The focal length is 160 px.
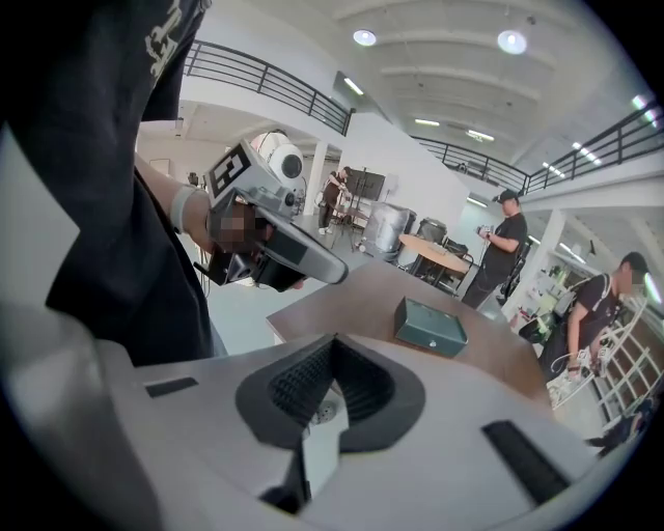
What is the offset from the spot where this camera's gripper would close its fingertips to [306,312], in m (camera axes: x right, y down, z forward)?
(-0.080, 0.107, 0.381)

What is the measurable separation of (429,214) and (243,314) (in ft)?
14.454

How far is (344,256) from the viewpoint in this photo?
9.519 feet

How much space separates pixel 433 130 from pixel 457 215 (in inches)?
186.09

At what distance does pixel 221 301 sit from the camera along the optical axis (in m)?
1.396

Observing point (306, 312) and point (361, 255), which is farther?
point (361, 255)

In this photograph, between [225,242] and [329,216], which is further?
[329,216]

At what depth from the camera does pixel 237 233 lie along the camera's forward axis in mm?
146

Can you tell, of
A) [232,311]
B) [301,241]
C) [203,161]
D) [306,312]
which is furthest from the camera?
[203,161]

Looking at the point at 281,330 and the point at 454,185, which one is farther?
the point at 454,185

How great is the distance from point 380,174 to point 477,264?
470.3 centimetres

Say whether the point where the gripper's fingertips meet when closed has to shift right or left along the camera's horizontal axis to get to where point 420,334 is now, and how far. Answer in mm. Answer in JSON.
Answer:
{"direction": "right", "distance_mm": 283}

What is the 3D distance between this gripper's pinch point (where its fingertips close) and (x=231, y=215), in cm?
14.1

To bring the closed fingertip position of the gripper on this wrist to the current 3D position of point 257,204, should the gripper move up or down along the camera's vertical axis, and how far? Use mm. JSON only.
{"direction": "up", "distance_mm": 112}

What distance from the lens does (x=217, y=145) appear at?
4102mm

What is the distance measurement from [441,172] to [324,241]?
3473mm

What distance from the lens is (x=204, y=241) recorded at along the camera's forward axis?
0.538ft

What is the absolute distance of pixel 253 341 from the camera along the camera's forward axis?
1.183 meters

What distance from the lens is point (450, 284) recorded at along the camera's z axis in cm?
266.7

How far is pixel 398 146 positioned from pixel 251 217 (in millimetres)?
5118

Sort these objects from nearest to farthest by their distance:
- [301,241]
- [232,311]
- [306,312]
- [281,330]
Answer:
[301,241] → [281,330] → [306,312] → [232,311]

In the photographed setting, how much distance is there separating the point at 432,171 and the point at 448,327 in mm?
4421

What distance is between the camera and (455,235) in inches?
187.76

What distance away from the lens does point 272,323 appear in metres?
0.419

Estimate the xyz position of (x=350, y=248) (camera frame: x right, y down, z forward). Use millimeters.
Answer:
(345, -306, 3271)

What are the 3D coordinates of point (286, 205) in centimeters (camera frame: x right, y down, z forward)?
(-6.0, -7.3, 19.0)

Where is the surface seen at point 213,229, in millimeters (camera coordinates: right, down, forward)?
(-122, -34, 134)
